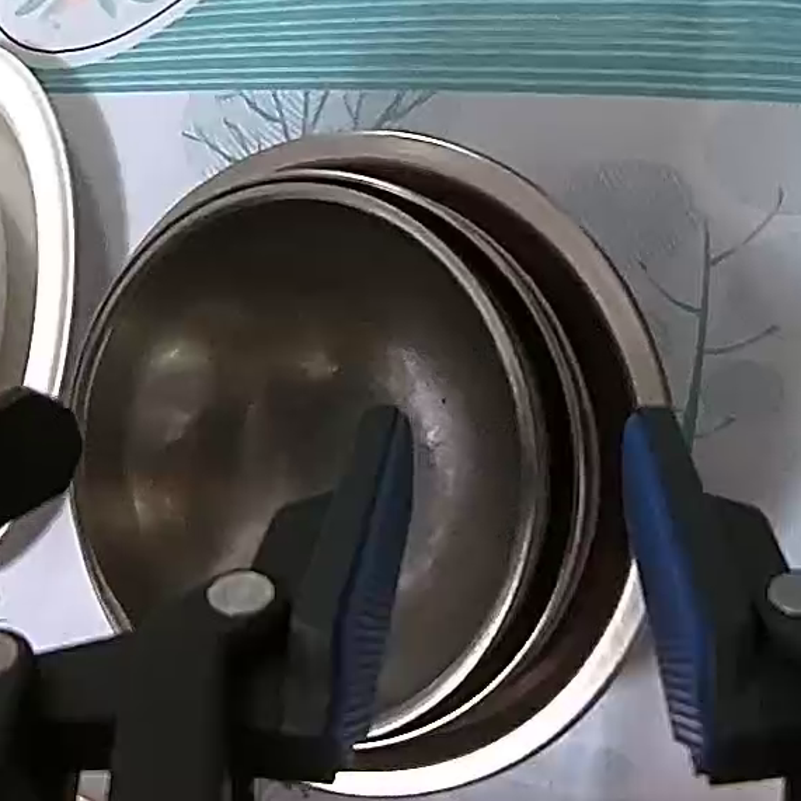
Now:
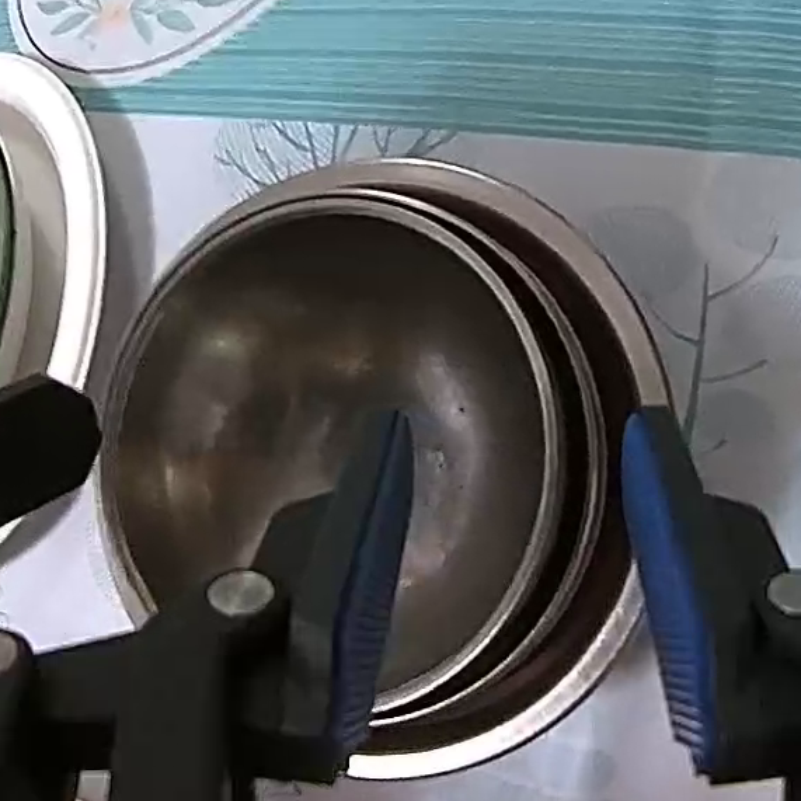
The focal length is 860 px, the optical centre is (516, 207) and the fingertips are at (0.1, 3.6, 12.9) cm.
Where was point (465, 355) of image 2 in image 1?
[439, 348]
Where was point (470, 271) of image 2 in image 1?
[435, 260]
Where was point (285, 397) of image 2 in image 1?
[243, 408]
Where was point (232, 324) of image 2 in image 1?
[189, 322]
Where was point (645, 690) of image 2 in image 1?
[649, 691]
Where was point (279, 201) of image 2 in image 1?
[235, 185]
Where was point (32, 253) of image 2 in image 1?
[6, 247]
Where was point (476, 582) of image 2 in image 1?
[467, 585]
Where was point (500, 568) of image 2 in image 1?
[490, 570]
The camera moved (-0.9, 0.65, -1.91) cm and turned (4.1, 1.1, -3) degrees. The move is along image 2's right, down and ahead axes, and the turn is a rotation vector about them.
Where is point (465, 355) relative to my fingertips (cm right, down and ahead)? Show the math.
Match in image 1: (439, 348)
Lens distortion: small
Without the rotation = (439, 348) rotated by (-4.1, -1.1, 3) degrees = (412, 408)
Parallax in x = 412 - 465 = -53 px
Pixels from centre = 412 - 516 = -104 px
Depth = (focal length × move right - pixels from centre × move ahead) / parallax = (860 × (-0.9) - (-104) × (-1.91)) / (-53) = (-774 - 198.64) / (-53) = -972.64 / (-53) = 18.4 cm
Right of the camera = (x - centre x) × depth / focal length = (465 - 516) × 18.4 / 860 = -1.1 cm
Down from the camera = (y - centre y) × depth / focal length = (355 - 207) × 18.4 / 860 = 3.2 cm
Offset = (right, down, depth) - fingertips = (-1.1, 3.2, 18.4) - (0.1, 3.6, 12.9) = (-1.2, -0.4, 5.5) cm
Would closing now pinch that exact spot? no
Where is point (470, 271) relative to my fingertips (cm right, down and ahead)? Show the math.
Match in image 1: (435, 260)
Lens distortion: small
Without the rotation = (435, 260) rotated by (-4.1, -1.1, 3) degrees = (413, 317)
Parallax in x = 413 - 470 = -57 px
Pixels from centre = 413 - 516 = -103 px
Depth = (focal length × move right - pixels from centre × move ahead) / parallax = (860 × (-0.9) - (-103) × (-1.91)) / (-57) = (-774 - 196.73) / (-57) = -970.73 / (-57) = 17.0 cm
Right of the camera = (x - centre x) × depth / focal length = (470 - 516) × 17.0 / 860 = -0.9 cm
Down from the camera = (y - centre y) × depth / focal length = (271 - 207) × 17.0 / 860 = 1.3 cm
Offset = (right, down, depth) - fingertips = (-0.9, 1.3, 17.0) - (0.1, 3.6, 12.9) = (-1.0, -2.3, 4.1) cm
Would closing now pinch that exact spot? no
